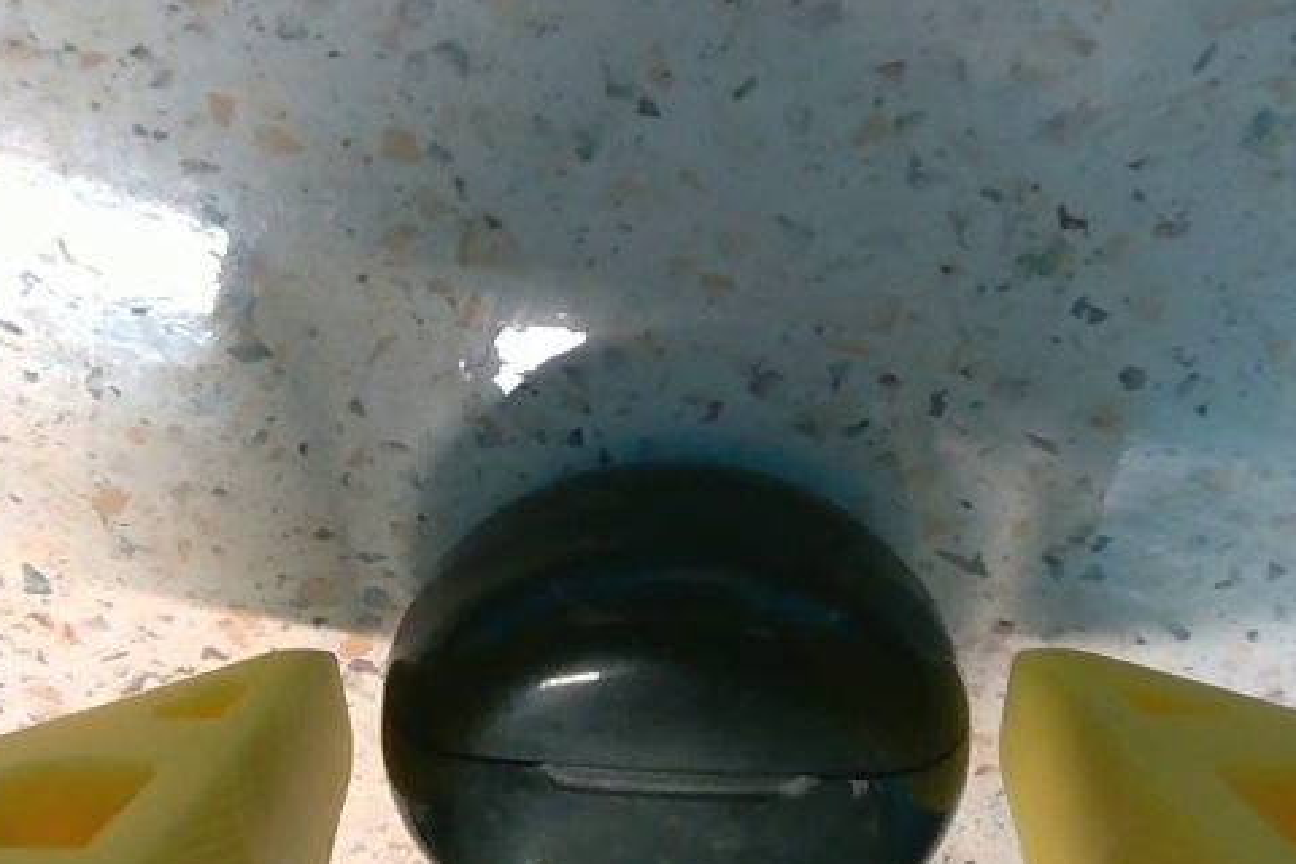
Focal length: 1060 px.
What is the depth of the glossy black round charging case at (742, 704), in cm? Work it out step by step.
Real size ≈ 4.6 cm
Edges: (384, 704), (967, 704)
Size in the image = 967 - 384 = 583 px
Depth = focal length · real size / size in the image = 1060 · 4.6 / 583 = 8.4 cm
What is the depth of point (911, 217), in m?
0.08
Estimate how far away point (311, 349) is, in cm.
8.7
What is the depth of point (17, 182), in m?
0.08
